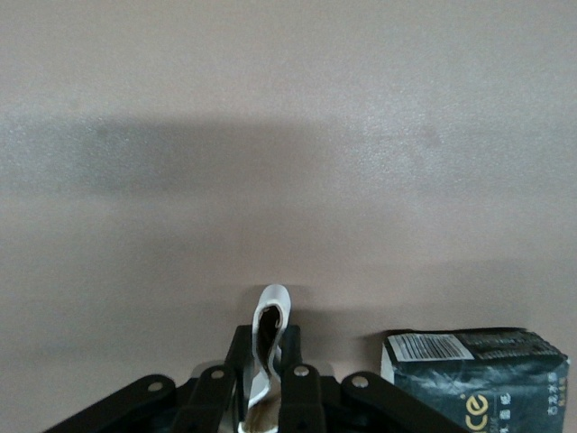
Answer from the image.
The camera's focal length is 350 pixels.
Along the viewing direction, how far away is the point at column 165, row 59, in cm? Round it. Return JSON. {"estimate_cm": 14}
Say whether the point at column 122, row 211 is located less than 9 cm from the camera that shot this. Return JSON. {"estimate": false}
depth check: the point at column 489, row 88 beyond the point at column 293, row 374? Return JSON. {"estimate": true}
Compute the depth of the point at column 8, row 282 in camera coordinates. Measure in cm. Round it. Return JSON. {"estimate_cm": 16}
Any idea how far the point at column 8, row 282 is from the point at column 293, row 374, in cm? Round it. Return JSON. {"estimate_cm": 14}
